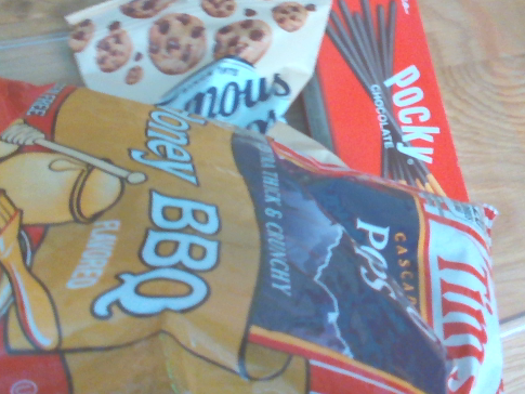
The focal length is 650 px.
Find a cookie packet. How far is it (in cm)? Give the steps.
Position in the image: (182, 26)
Edges: (79, 68), (319, 45)
Size in the image = sqrt((319 - 79)^2 + (68 - 45)^2) = 241 px
Real size ≈ 11.1 cm
Depth = focal length * real size / size in the image = 650 * 11.1 / 241 = 29.9 cm
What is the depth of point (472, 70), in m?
0.375
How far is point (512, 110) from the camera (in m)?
0.375
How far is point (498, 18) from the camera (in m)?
0.391
